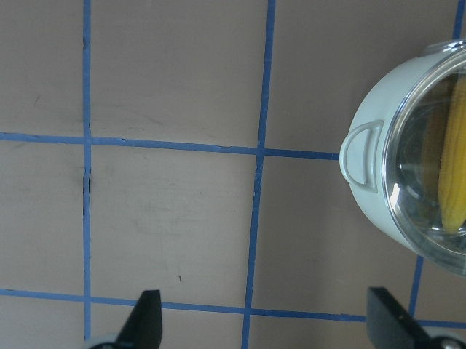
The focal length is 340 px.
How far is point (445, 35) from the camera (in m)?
0.432
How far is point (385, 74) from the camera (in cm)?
44.1
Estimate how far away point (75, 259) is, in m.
0.492
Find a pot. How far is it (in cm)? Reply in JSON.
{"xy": [390, 172], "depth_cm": 32.8}
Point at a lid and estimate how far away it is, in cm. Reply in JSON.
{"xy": [424, 148], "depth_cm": 42.5}
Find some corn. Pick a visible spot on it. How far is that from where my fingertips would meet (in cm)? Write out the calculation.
Where the fingertips would meet: at (261, 296), depth ≈ 16.0 cm
Corn: at (452, 179), depth ≈ 38.2 cm
Ahead = object depth − fingertip depth = 38.2 − 16.0 = 22.2 cm
Right of the fingertips ≈ 23.4 cm
Down from the fingertips ≈ -5.2 cm
Straight-line distance = √(ahead² + right² + down²) = √(22.2² + 23.4² + (-5.2)²) = 32.7 cm
